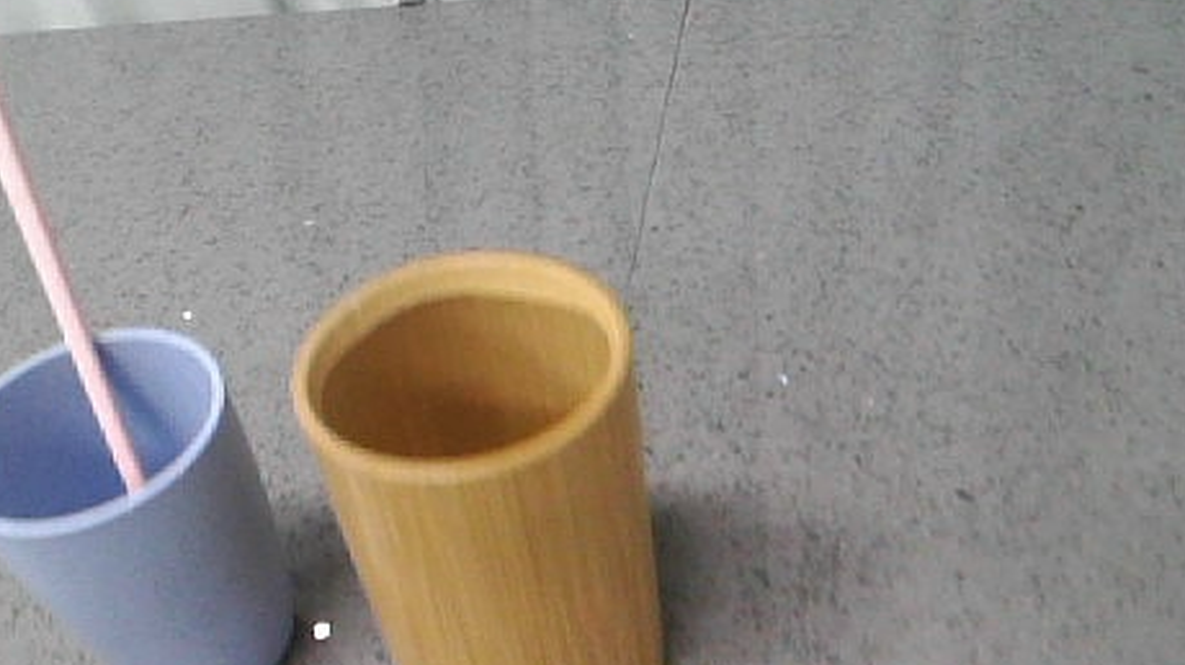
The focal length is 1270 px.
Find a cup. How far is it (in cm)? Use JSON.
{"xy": [163, 576], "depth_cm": 34.0}
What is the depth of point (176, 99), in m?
0.683
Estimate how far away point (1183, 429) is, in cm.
41.5
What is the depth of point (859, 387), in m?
0.453
